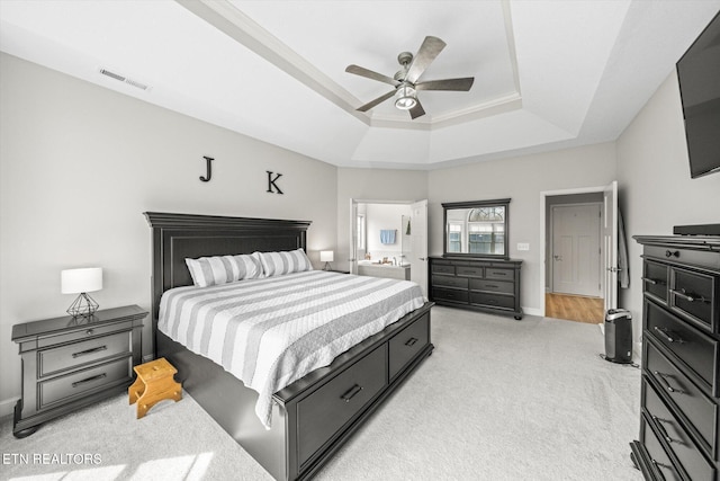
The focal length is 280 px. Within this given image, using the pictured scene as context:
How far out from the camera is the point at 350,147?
185 inches

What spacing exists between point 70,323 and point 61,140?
5.19ft

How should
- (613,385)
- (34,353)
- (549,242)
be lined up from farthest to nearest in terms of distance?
(549,242) > (613,385) > (34,353)

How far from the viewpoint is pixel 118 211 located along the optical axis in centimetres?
279

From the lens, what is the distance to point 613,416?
2.15 meters

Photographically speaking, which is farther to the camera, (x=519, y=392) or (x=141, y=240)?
(x=141, y=240)

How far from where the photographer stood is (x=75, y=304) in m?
2.52

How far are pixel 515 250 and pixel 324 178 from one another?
370 cm

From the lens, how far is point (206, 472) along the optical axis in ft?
5.46

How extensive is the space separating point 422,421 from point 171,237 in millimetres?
3053

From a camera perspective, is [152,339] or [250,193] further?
[250,193]

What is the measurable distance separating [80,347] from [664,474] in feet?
12.3

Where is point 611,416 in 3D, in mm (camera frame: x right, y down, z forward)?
(1921, 1341, 2150)

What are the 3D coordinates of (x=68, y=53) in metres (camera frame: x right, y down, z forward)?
(-2.32, -1.49, 2.24)

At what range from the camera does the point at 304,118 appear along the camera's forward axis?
3.72 m

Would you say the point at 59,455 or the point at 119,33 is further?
the point at 119,33

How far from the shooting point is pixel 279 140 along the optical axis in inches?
163

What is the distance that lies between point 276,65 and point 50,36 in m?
1.65

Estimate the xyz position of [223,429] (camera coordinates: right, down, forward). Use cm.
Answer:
(-99, 137, 204)

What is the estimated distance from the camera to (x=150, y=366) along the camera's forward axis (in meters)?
2.46

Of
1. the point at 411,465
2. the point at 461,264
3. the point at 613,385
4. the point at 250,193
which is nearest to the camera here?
the point at 411,465

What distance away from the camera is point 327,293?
267 centimetres

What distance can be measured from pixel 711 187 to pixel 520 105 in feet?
7.71
